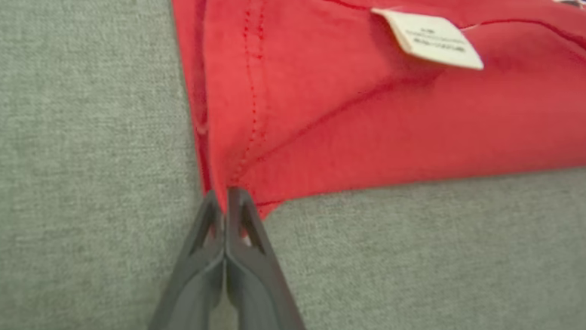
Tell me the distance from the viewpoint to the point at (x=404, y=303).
Looking through the camera, the point at (x=404, y=303) is about 11.4 cm away.

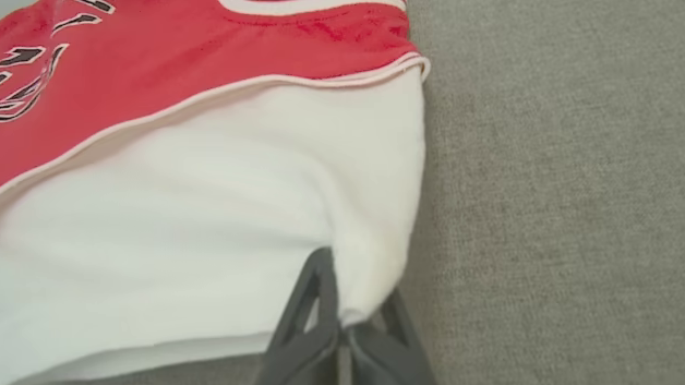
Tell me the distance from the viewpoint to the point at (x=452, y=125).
Looking through the camera, the point at (x=452, y=125) is about 18.6 cm away.

